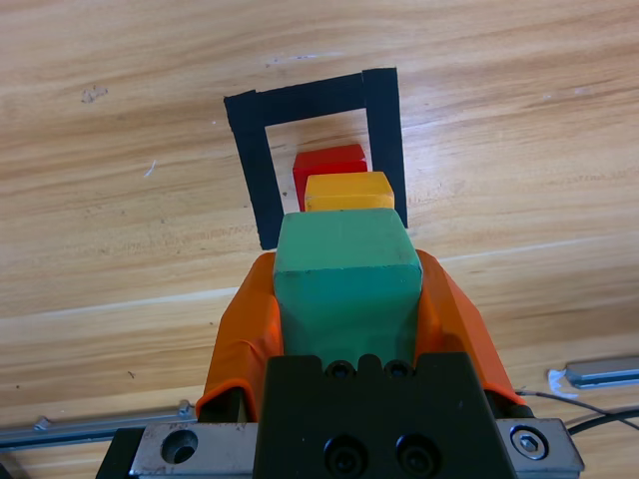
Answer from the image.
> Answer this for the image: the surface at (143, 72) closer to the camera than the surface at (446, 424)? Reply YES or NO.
NO
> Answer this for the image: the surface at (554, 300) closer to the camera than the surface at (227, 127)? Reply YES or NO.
NO
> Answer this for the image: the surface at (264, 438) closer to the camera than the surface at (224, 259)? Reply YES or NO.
YES
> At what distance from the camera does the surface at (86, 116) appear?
23.8cm
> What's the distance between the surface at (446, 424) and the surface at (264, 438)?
3.1cm
